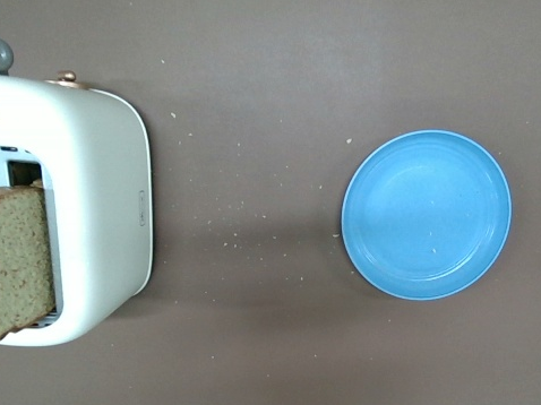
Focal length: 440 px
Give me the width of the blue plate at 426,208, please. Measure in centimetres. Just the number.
19.8

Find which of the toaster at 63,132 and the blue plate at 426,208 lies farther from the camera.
blue plate

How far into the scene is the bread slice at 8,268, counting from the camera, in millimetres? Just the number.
327

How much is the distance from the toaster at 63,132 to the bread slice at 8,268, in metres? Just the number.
0.111

